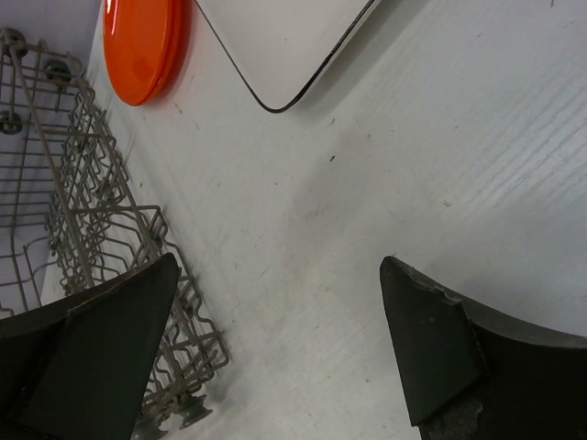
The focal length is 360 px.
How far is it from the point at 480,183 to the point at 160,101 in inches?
12.19

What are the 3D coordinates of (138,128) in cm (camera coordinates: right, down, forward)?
(-17.0, -10.6, 39.2)

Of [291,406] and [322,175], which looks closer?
[322,175]

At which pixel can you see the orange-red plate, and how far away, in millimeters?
[147, 46], 339 millimeters

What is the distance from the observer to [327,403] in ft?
0.778

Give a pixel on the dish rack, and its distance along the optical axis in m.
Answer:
(83, 211), 0.306 m

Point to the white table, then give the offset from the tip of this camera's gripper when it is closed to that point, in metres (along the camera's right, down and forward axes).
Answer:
[440, 137], offset (0.077, -0.059, 0.023)

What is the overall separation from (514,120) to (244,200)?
0.185 m

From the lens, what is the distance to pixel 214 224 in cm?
31.0

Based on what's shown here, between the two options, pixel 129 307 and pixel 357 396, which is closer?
pixel 129 307

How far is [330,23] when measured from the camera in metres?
0.209

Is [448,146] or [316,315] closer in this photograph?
[448,146]

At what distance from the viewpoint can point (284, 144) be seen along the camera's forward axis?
0.799 ft

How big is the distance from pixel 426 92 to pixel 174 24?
0.228m

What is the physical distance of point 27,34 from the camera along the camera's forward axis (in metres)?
0.428

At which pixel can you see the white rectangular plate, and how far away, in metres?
[275, 37], 0.240 metres

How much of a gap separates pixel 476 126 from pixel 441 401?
12.3cm

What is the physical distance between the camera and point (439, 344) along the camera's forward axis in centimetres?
9.2

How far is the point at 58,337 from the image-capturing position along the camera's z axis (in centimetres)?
7.4

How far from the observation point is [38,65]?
445 mm

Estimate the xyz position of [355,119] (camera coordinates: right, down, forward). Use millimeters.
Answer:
(35, -60, 204)
